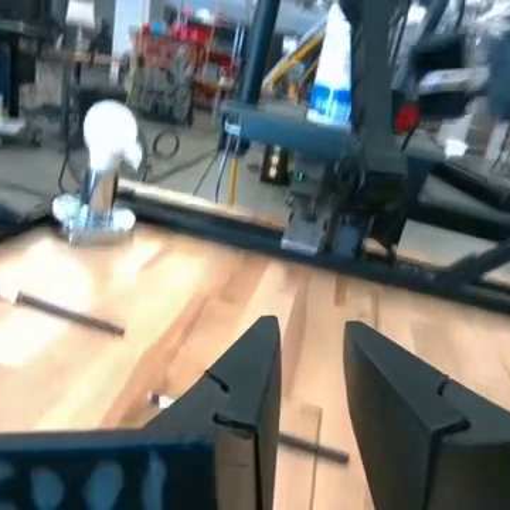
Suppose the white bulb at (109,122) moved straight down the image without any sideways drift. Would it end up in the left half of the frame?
yes
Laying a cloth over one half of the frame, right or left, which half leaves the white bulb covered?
left
